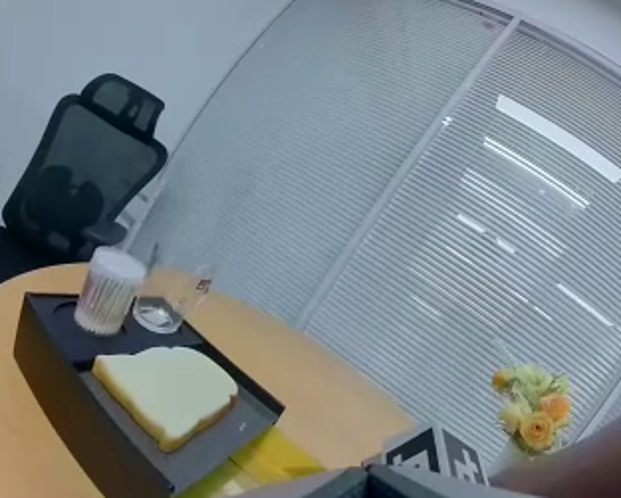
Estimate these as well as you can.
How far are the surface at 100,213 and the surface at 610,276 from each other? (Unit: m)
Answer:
1.892 m
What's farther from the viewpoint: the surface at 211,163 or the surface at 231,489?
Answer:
the surface at 211,163
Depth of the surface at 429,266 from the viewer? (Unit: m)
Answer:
0.984 m
